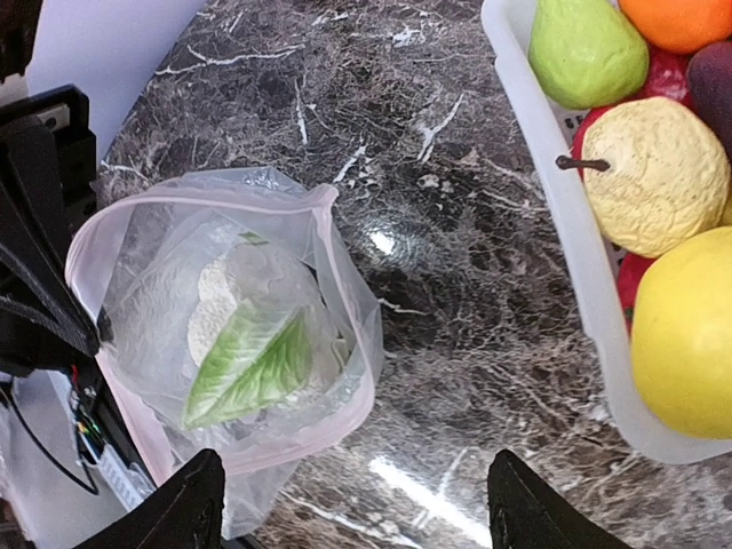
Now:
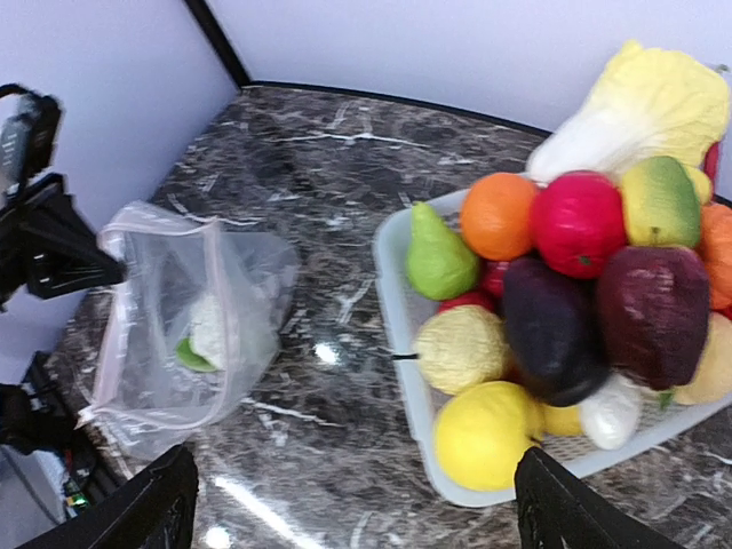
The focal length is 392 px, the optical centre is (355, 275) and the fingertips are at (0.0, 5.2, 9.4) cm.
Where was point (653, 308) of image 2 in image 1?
out of view
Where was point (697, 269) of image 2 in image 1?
out of view
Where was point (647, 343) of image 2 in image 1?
out of view
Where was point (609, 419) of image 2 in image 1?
out of view
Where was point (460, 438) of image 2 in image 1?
[701, 335]
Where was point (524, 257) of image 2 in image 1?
[723, 42]
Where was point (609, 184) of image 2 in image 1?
out of view
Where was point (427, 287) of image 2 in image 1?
[573, 77]
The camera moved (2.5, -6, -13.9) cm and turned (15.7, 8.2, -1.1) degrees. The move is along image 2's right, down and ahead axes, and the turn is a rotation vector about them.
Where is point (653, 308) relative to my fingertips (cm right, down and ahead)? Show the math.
Same point in image 1: out of view, so can't triangulate
Depth: about 16.0 cm
Right of the camera: about 15.3 cm
Down from the camera: about 1.7 cm
Offset = (right, down, depth) - fingertips = (15.3, 1.7, 16.0) - (0.0, 5.2, 9.4) = (15.3, -3.5, 6.6) cm
Between the fingers? no
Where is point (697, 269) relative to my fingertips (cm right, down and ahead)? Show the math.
Same point in image 1: out of view, so can't triangulate
Depth: about 15.2 cm
Right of the camera: about 18.0 cm
Down from the camera: about -0.3 cm
Offset = (right, down, depth) - fingertips = (18.0, -0.3, 15.2) - (0.0, 5.2, 9.4) = (18.0, -5.5, 5.8) cm
Between the fingers? no
